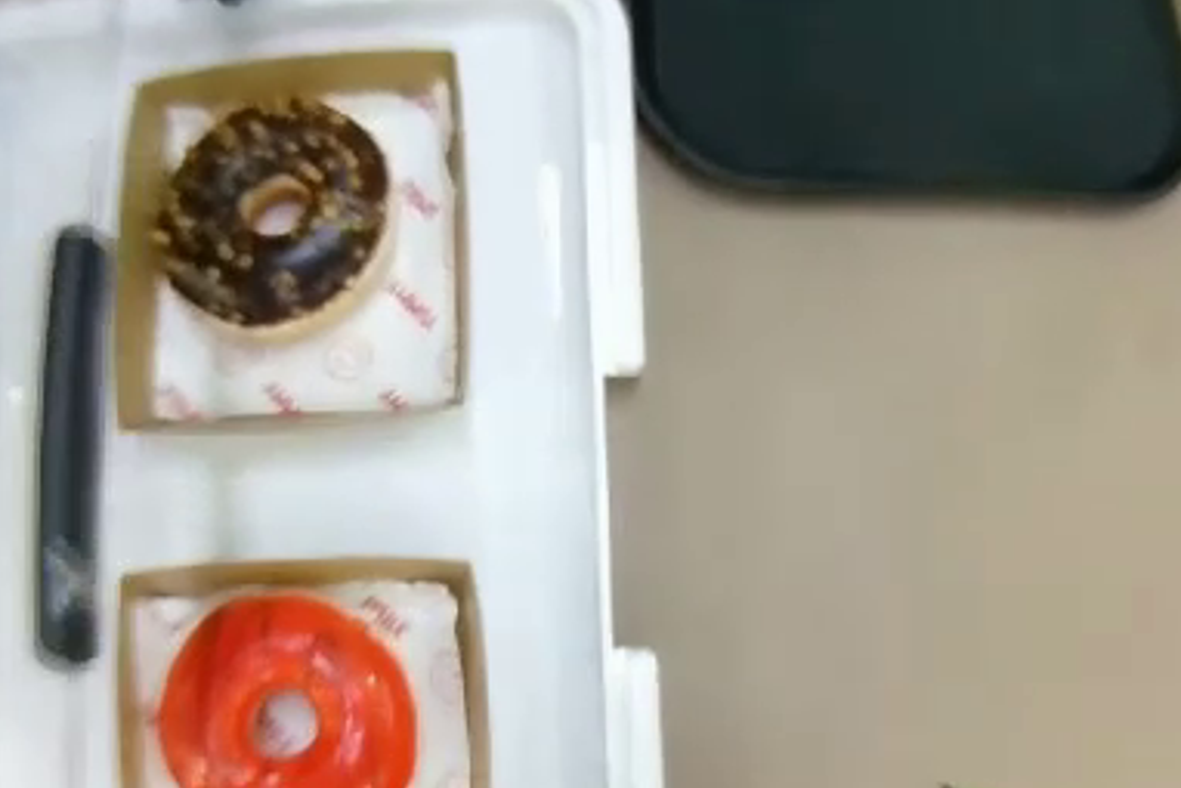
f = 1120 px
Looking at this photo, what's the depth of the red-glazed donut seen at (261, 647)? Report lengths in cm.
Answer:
37.4 cm
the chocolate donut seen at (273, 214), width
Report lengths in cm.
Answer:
9.0 cm
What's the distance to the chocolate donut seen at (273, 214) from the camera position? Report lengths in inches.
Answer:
16.4 in
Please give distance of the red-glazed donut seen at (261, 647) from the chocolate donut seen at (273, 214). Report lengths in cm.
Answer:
16.7 cm
